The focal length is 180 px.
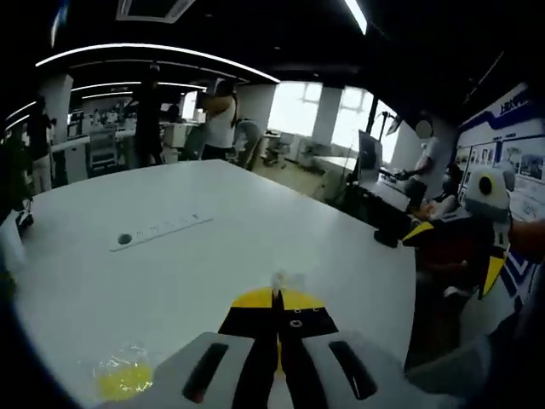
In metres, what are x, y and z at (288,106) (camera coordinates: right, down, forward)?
(0.370, -2.936, 4.860)

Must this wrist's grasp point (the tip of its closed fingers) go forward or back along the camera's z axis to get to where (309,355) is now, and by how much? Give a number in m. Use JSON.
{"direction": "back", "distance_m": 0.081}

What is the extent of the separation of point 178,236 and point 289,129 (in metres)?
5.17

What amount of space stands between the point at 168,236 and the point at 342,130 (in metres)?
4.80

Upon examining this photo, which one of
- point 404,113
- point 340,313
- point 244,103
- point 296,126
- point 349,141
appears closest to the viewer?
point 340,313

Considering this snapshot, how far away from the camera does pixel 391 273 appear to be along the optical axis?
1.293ft

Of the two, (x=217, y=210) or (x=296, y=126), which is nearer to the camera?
(x=217, y=210)

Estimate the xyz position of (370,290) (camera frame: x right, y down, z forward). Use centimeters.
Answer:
(21.1, 19.4, 33.2)

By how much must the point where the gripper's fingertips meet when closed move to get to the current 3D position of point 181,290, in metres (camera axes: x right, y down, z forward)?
(-0.162, 0.099, 0.134)

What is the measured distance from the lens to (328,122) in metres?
4.39

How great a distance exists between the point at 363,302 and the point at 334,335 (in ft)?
1.09

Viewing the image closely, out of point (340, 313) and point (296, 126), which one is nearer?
point (340, 313)

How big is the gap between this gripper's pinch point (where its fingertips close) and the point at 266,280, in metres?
0.23

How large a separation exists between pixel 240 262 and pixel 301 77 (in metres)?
5.67

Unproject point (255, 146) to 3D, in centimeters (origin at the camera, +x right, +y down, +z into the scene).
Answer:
(-41.5, -114.1, 343.9)

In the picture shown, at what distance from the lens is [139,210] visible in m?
0.43

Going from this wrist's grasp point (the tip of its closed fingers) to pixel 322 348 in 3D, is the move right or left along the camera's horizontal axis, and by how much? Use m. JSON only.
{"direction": "right", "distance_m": 0.018}

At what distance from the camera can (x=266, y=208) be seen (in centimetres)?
61.5

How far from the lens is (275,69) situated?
3844 mm

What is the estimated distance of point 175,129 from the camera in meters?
4.52

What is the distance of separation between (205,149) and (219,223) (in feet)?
5.64

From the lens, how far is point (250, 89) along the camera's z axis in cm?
536.5

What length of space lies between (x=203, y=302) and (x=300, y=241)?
29.6 centimetres

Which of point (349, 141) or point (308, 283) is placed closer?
point (308, 283)

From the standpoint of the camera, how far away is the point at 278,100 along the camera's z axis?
16.227ft

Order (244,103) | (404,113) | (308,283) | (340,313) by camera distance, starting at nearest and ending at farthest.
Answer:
(340,313) → (308,283) → (404,113) → (244,103)

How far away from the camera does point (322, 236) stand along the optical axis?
0.52 metres
